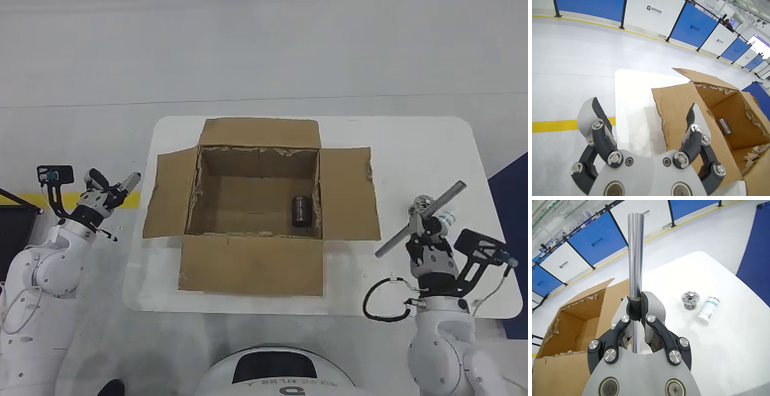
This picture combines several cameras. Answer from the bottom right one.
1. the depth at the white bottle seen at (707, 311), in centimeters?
The depth is 27.1cm.
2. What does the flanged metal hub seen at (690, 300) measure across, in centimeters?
roughly 5.5cm
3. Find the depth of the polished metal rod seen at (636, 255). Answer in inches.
Approximately 4.1in.
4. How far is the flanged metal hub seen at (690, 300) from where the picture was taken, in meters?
0.298m.
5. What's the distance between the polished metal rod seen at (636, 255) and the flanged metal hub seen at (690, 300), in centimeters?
Roughly 26.2cm.
